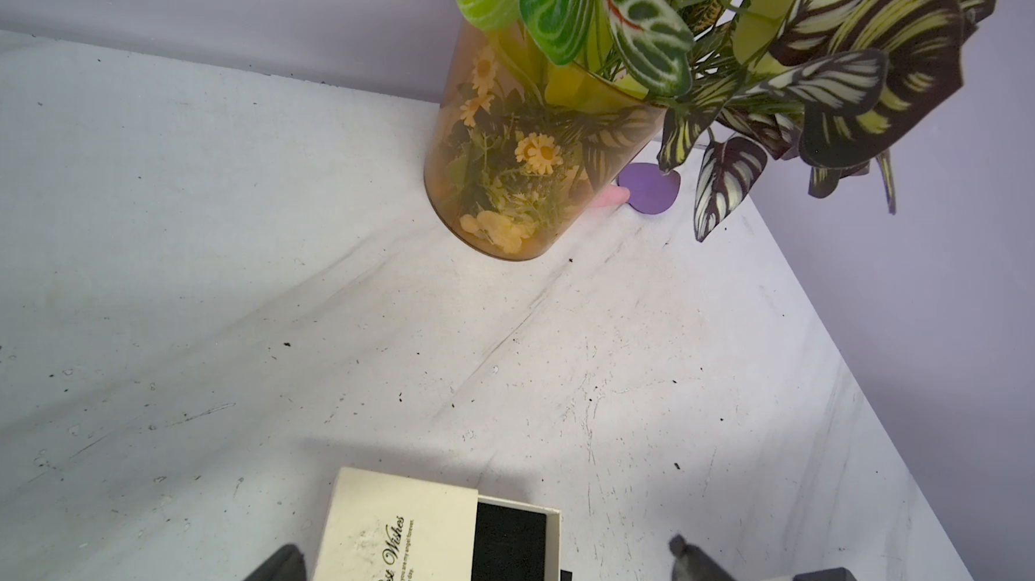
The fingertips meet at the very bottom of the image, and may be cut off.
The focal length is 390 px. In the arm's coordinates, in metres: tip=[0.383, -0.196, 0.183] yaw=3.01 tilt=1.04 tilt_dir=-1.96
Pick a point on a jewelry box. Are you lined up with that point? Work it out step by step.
Jewelry box: at (392, 557)
Where the gripper would land if it went straight down: (394, 577)
Gap right in the image ≈ -0.002 m
Gap up in the image ≈ 0.009 m
Image right, in the arm's axes = (cos(yaw), sin(yaw)) = (cos(3.01), sin(3.01)) = (-0.991, 0.131)
Image up, in the arm's axes = (-sin(yaw), cos(yaw)) = (-0.131, -0.991)
Move = gap right × image right + gap up × image up = -0.002 × (-0.991, 0.131) + 0.009 × (-0.131, -0.991) = (0.001, -0.009) m
Target = tip + move = (0.383, -0.196) + (0.001, -0.009) = (0.384, -0.205) m
Distance to move = √(0.001² + (-0.009)²) = 0.009 m
Lined up (within 0.02 m)? 0.009 < 0.02, so yes
